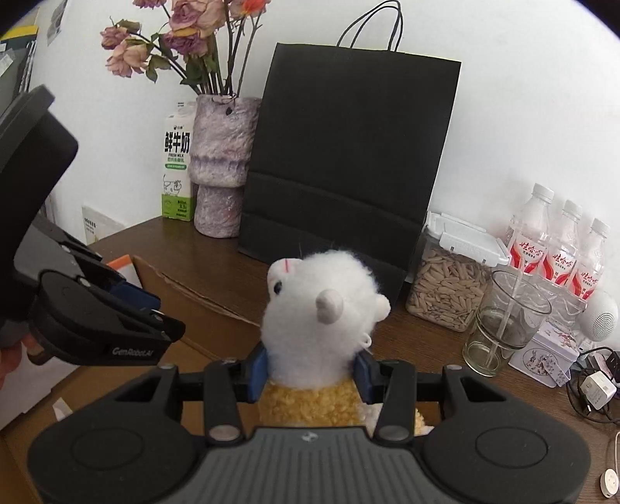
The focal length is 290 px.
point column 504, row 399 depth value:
6.3 centimetres
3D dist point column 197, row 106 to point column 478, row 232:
46.7 centimetres
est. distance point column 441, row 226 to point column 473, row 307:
11.2 centimetres
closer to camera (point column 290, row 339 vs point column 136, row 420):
point column 136, row 420
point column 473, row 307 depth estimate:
33.0 centimetres
